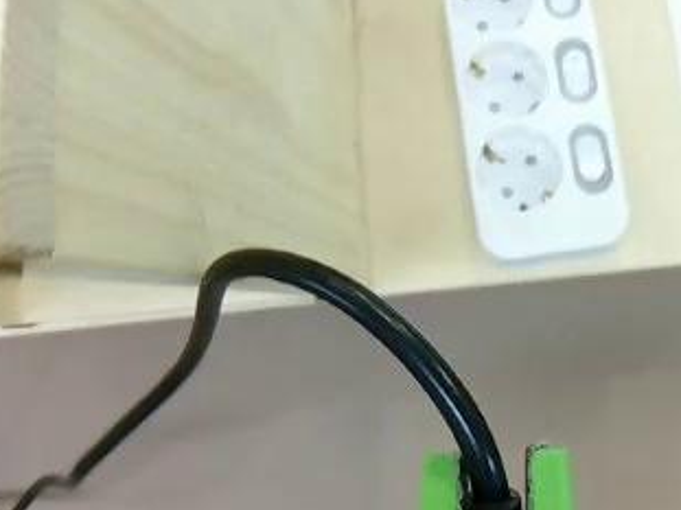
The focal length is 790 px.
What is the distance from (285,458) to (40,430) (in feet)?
0.57

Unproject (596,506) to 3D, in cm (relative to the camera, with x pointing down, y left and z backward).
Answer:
(14.1, -14.0, -40.9)

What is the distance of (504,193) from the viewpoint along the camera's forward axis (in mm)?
348

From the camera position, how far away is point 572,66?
1.131 ft

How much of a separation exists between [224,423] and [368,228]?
154mm

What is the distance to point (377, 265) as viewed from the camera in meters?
0.40

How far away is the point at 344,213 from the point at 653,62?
177mm

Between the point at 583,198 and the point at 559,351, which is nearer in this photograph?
the point at 583,198

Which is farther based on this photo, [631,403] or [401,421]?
[401,421]

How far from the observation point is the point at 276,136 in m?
0.27

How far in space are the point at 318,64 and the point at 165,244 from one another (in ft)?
0.58

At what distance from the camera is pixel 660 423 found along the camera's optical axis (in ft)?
1.33

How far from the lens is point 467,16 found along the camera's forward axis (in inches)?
14.20

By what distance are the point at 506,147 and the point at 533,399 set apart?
0.15m

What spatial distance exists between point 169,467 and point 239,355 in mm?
85

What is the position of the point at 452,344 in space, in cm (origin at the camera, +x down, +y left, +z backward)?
(5.0, -6.2, -43.6)

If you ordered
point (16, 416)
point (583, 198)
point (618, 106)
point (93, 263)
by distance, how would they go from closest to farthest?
point (93, 263), point (583, 198), point (618, 106), point (16, 416)

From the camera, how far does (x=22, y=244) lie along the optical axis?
126mm

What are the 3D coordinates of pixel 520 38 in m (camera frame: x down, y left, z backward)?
(-0.102, -0.081, -0.353)

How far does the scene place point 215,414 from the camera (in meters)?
0.47

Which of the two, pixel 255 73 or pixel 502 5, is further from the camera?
pixel 502 5

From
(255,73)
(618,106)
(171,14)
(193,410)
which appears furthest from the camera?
(193,410)

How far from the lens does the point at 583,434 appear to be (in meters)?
0.41
